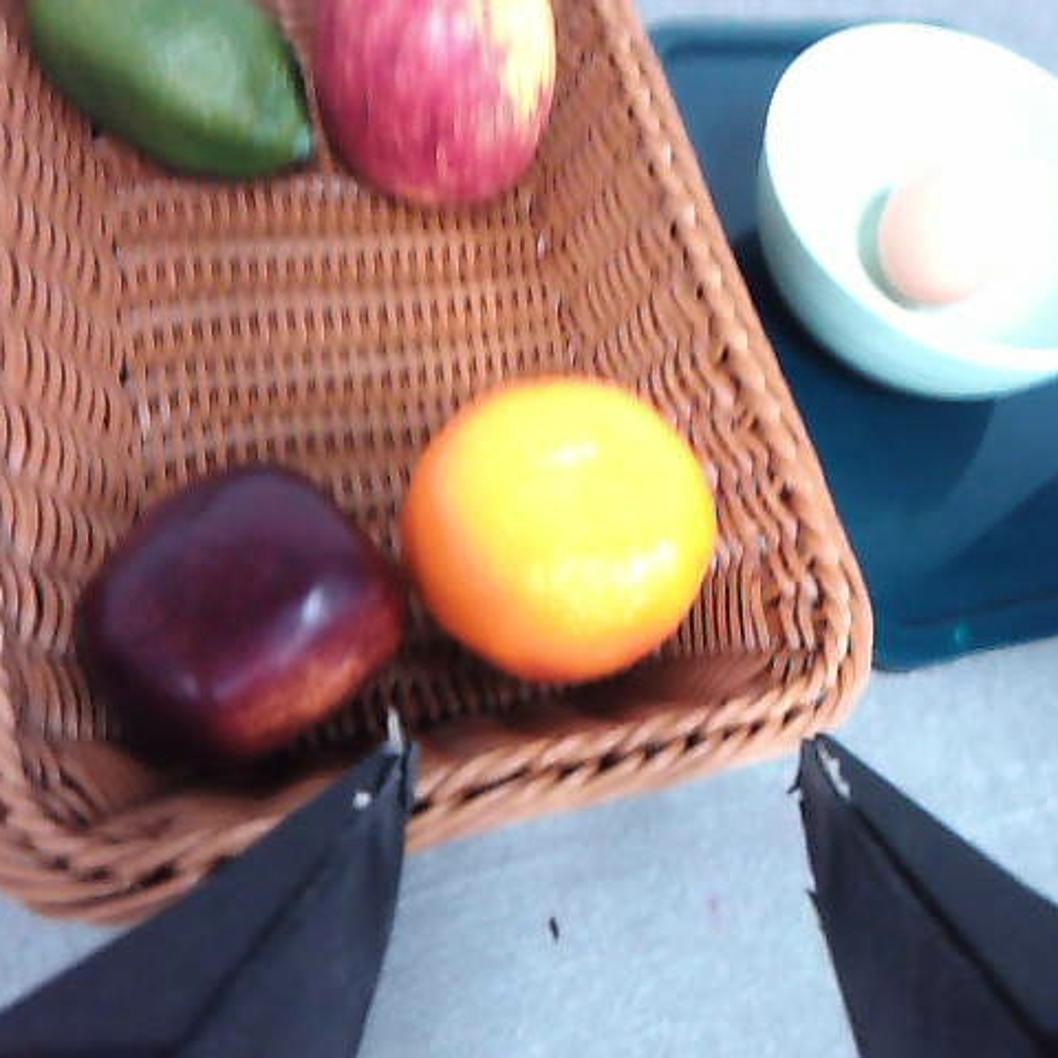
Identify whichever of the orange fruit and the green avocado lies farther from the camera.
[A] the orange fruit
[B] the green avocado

B

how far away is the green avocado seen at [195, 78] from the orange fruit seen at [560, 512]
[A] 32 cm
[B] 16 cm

B

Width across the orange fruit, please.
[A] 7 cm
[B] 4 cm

A

